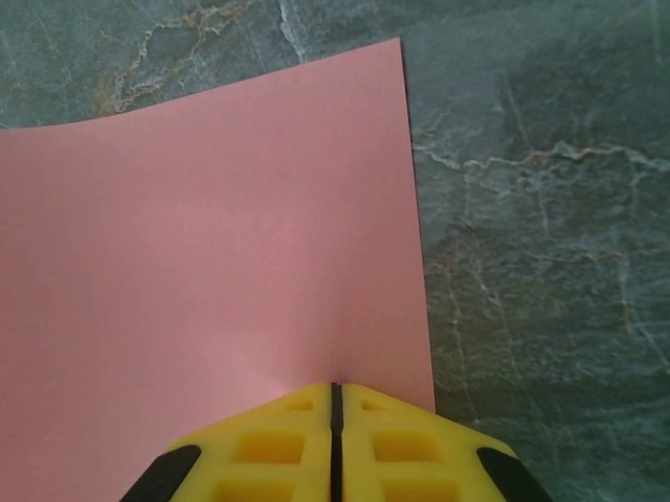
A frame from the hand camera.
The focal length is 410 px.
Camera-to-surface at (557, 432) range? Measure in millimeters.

72 millimetres

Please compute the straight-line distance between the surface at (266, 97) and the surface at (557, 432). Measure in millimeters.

83 millimetres

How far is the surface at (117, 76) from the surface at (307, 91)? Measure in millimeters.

55 millimetres

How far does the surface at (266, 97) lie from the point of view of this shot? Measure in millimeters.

81 millimetres

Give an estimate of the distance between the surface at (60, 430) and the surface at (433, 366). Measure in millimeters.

132 millimetres

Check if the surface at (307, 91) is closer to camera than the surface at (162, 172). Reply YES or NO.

YES

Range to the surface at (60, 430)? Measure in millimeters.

136 millimetres

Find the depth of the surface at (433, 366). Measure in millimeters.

80 millimetres

